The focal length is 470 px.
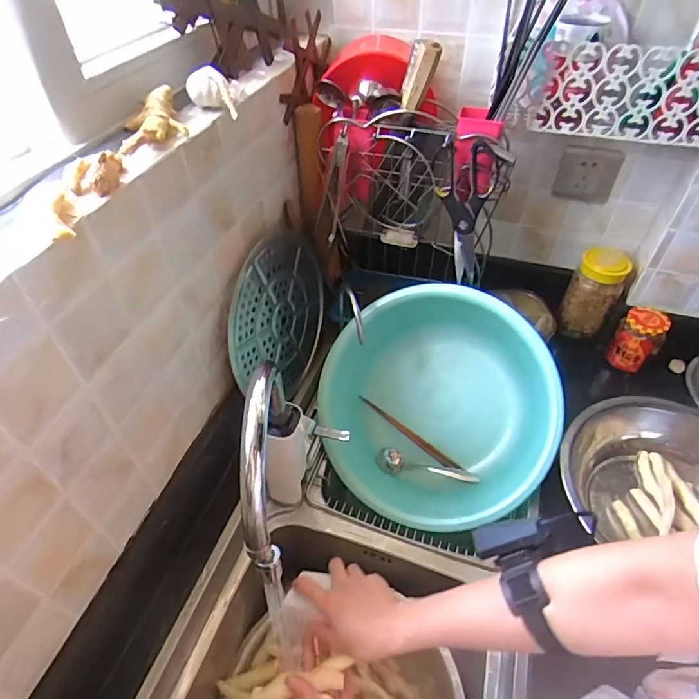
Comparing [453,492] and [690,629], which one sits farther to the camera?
[453,492]

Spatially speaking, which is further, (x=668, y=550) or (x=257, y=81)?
(x=257, y=81)

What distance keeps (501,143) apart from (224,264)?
0.41m

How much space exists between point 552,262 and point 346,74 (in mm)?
539

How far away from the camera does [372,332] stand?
82.0 centimetres

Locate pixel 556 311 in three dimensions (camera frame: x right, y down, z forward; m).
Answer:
(0.409, -0.074, 0.930)

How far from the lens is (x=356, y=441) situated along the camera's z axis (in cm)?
85.3

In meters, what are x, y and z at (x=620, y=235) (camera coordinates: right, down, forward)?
(0.484, -0.204, 0.840)

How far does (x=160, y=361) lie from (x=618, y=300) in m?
0.78

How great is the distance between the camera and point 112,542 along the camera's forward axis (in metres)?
0.53

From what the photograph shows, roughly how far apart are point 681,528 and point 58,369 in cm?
81.9

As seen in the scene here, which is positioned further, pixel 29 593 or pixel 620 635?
pixel 29 593

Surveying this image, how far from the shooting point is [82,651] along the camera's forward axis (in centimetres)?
51.7

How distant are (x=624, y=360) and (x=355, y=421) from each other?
505mm

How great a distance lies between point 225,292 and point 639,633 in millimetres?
576

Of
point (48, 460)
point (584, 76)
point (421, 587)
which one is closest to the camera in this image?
point (48, 460)

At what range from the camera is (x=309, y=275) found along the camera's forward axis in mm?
816

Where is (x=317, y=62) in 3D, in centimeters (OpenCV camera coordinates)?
(-5.0, -44.7, 73.1)

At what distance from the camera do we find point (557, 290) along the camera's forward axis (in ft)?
3.04

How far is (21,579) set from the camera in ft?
1.36

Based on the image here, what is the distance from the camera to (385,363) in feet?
2.79

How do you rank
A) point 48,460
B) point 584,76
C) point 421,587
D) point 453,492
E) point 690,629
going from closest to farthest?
point 690,629 < point 48,460 < point 584,76 < point 421,587 < point 453,492

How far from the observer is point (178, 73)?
54.1 cm
